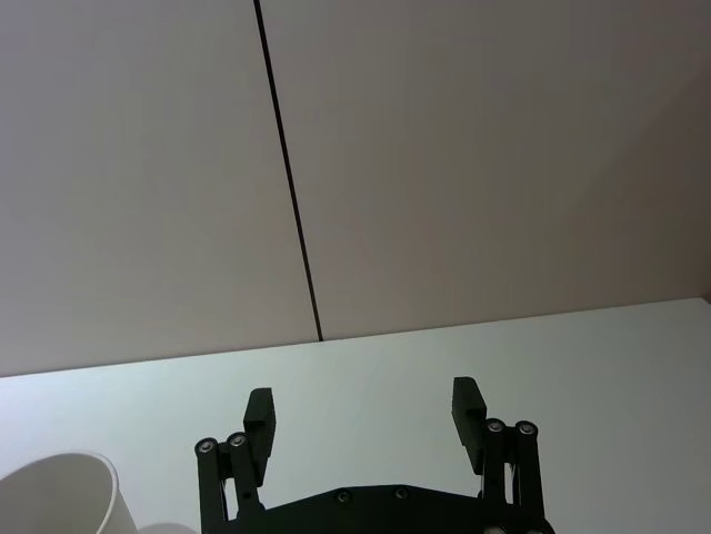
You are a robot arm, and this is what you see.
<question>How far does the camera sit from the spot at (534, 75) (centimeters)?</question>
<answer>33.5 cm from the camera.</answer>
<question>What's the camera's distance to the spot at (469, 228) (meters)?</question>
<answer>Maybe 0.408 m.</answer>
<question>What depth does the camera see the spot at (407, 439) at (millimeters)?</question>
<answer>The depth is 367 mm.</answer>
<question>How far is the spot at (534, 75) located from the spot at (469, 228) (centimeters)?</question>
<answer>Best guess: 13.7 cm.</answer>
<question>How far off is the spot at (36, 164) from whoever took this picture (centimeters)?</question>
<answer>35.9 cm from the camera.</answer>
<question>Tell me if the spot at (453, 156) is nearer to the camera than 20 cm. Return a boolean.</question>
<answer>false</answer>
